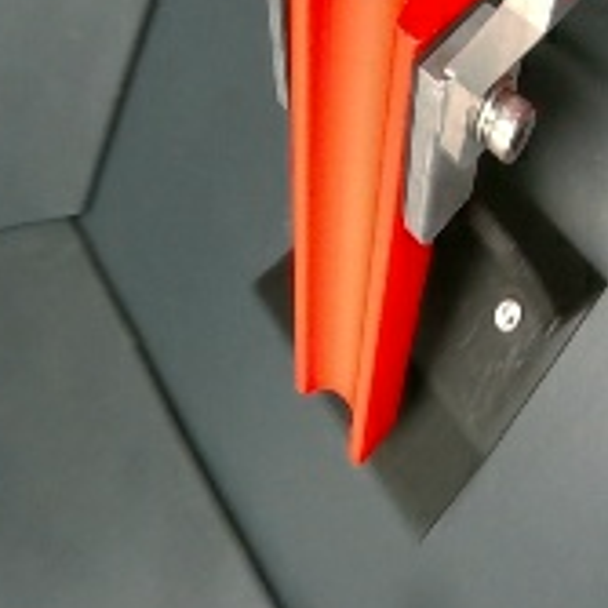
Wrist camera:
quick check: the long bright red arch bar at (354, 165) or point (438, 511) closer to cam?
The long bright red arch bar at (354, 165).

How far does the camera sit from point (38, 16)?
36.9 cm.

between point (362, 537) and point (129, 267) which is further from camera
Point (129, 267).

Please tell me the depth of point (405, 60) as seen from the camera.
11.4 cm.

